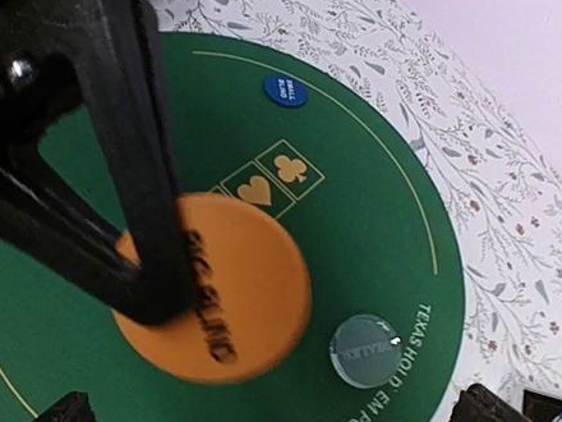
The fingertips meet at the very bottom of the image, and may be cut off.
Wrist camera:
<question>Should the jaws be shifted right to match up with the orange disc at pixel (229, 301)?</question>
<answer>no</answer>
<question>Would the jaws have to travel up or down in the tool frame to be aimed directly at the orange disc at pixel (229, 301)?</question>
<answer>up</answer>
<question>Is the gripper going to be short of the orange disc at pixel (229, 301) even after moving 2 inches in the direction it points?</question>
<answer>no</answer>
